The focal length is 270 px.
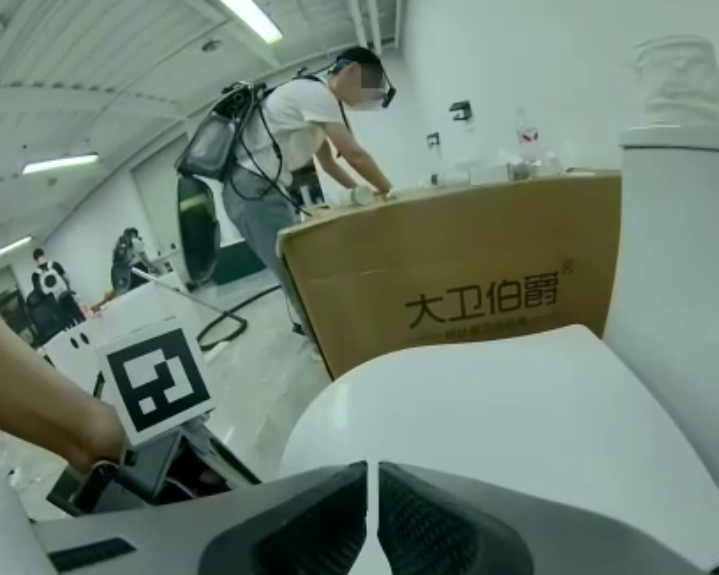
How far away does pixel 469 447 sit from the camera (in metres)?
0.233

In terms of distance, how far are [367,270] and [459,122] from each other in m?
1.798

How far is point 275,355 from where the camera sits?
1.436m

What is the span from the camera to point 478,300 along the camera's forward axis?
0.530 metres

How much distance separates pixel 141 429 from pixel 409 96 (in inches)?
158.25

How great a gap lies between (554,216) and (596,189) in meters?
0.112

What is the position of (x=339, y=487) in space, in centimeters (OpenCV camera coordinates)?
(-0.8, 6.9, 7.7)

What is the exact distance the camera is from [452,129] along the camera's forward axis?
1.947m

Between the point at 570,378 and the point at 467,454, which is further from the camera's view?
the point at 570,378

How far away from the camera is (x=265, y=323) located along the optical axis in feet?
6.202

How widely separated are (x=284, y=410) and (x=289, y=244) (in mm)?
758

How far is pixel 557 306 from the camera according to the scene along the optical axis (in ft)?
1.645

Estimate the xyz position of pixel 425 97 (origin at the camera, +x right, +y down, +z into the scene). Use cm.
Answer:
(64.6, -199.3, 250.2)

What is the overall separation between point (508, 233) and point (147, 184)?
520.6cm

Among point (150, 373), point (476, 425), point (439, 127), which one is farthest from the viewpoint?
point (439, 127)

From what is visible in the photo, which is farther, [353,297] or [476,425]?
[353,297]

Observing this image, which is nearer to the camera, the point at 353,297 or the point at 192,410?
the point at 192,410

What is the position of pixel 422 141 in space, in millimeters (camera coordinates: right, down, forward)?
(780, -1911, 3282)

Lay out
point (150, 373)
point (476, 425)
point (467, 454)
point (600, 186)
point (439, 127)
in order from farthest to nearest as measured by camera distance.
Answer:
1. point (439, 127)
2. point (600, 186)
3. point (476, 425)
4. point (467, 454)
5. point (150, 373)

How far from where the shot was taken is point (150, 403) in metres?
0.129

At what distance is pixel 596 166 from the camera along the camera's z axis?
554 millimetres

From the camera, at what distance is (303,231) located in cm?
52.3

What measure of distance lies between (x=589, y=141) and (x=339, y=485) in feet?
3.038
